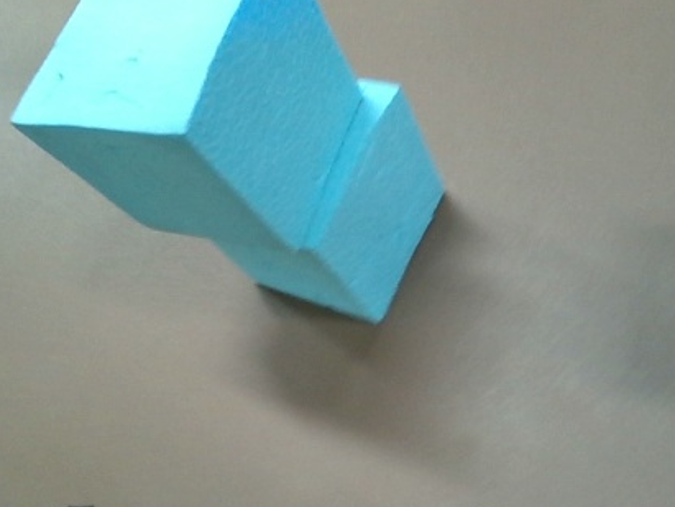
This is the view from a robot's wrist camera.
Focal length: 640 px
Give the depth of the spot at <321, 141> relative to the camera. 18.8 cm from the camera.
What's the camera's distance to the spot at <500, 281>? The camera is 22.6 cm from the spot at <500, 281>.
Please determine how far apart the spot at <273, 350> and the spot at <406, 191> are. About 8.1 cm apart.
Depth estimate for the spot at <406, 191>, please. It's roughly 22.6 cm from the lens.
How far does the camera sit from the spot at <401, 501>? Its depth is about 20.2 cm.
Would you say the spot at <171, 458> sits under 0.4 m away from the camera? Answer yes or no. yes
